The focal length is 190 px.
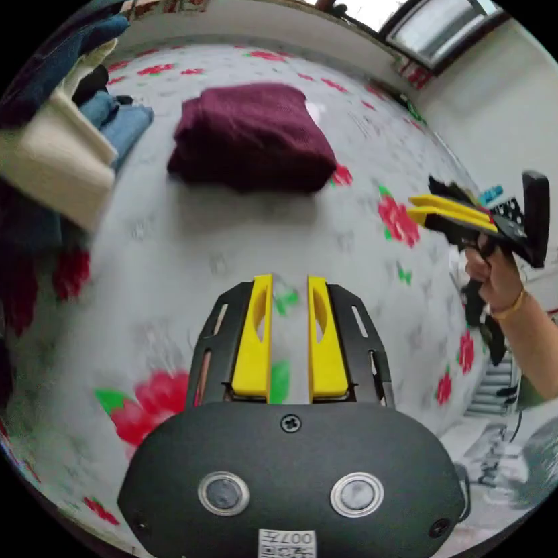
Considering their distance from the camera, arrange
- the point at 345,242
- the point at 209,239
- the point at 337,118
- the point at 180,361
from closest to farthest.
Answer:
the point at 180,361
the point at 209,239
the point at 345,242
the point at 337,118

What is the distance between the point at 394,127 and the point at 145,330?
1.241 meters

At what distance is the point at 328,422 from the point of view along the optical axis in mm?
46

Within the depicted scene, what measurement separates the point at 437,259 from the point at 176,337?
643mm

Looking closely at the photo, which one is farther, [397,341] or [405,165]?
[405,165]

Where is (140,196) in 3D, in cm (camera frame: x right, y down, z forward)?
(-23.3, -13.4, 25.1)

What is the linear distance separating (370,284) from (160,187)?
410mm

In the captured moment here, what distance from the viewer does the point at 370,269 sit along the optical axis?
33.3 cm

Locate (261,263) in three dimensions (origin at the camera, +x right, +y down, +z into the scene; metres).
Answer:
(-0.026, -0.022, 0.277)

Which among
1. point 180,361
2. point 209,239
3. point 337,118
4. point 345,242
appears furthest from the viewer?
point 337,118

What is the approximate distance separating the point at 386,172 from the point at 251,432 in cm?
66.0

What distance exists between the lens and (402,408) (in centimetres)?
27.2

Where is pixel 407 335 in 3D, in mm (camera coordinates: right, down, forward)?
(259, 115, 318)

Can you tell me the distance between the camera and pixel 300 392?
240 millimetres

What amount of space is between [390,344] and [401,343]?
33 mm

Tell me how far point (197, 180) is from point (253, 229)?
0.132 metres

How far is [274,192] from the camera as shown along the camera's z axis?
319 mm

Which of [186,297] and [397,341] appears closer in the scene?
[186,297]

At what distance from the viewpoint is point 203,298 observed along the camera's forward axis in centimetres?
24.3

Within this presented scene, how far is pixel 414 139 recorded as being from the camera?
0.730 meters

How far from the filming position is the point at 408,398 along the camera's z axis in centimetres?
28.2
